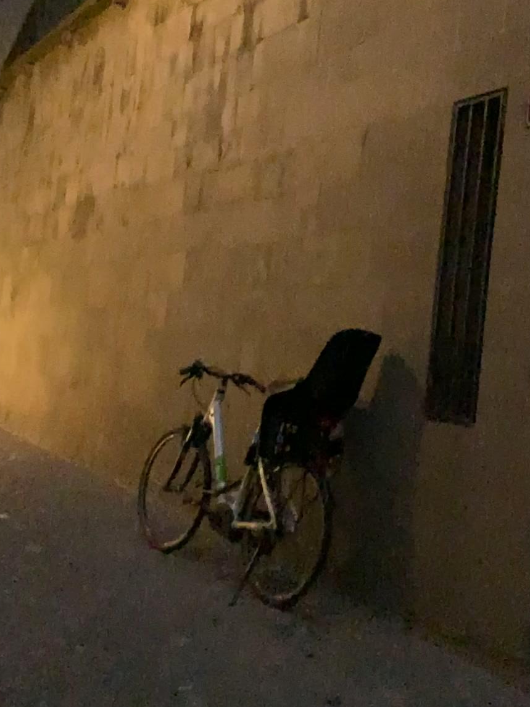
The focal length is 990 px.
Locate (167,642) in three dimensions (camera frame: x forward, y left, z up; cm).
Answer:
(404, 39, -117)

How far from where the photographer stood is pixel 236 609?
4.47 meters

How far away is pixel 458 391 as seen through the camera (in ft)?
14.1

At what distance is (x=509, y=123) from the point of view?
4.01m

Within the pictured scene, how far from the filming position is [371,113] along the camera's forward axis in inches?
194

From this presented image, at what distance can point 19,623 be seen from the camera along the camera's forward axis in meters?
4.22

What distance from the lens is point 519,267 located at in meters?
3.90

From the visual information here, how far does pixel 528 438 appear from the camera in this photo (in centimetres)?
377

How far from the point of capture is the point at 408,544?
4498mm

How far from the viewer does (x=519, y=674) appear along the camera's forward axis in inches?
147

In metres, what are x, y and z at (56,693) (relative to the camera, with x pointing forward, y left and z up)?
(3.50, 0.73, -1.18)
